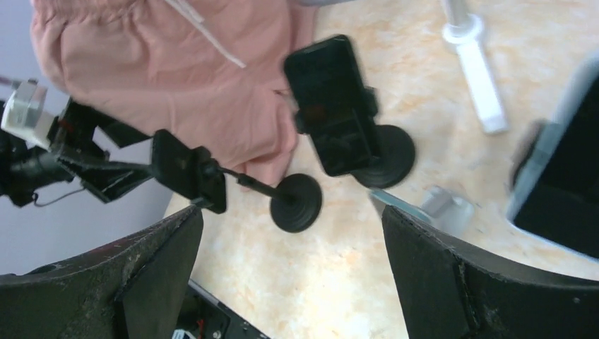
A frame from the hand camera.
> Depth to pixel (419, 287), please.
Roughly 10.5 cm.
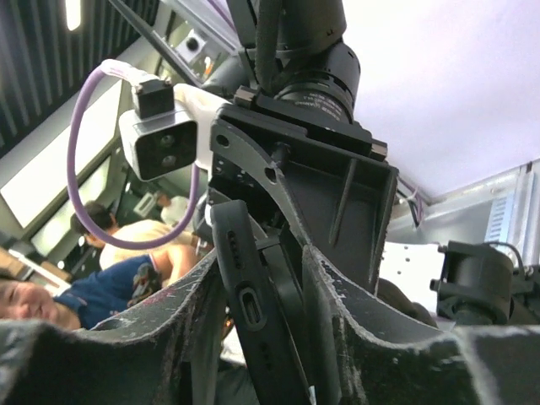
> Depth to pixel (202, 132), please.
Roughly 23.5 cm.
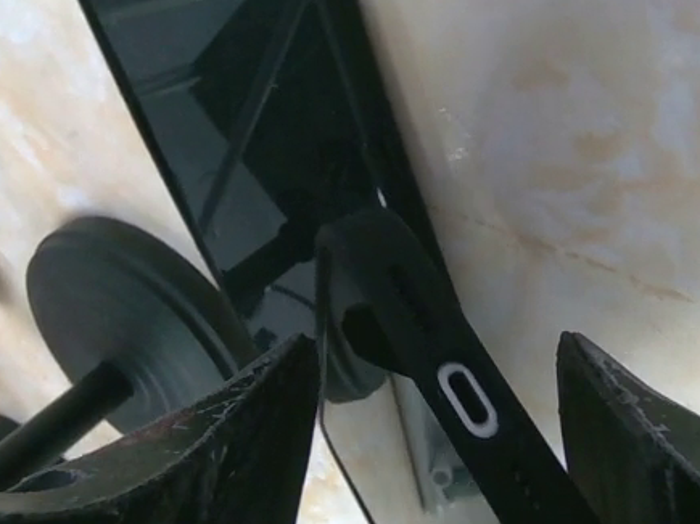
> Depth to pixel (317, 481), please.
Roughly 27.7 cm.
